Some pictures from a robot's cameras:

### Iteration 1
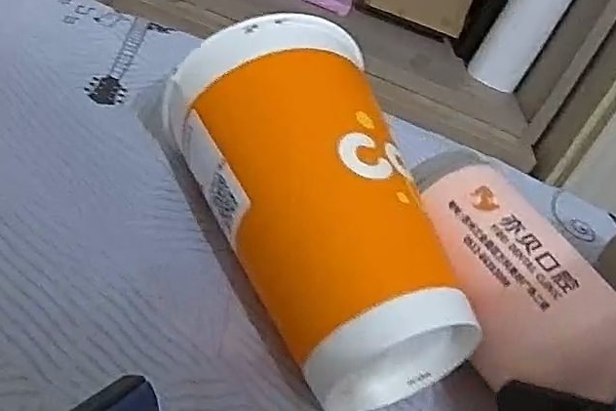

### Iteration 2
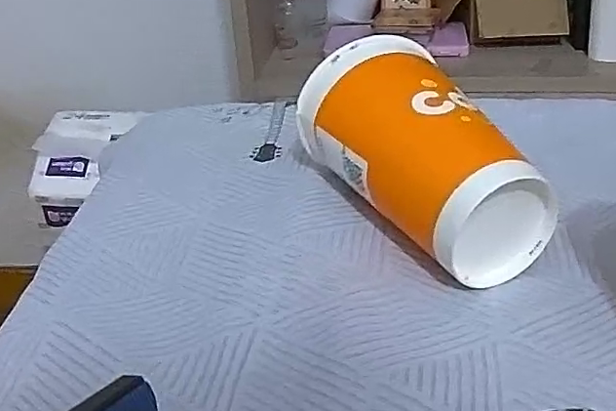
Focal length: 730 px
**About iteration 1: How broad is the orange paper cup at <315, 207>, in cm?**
Looks like 6.8 centimetres.

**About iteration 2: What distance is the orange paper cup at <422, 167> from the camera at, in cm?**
About 32.6 centimetres from the camera.

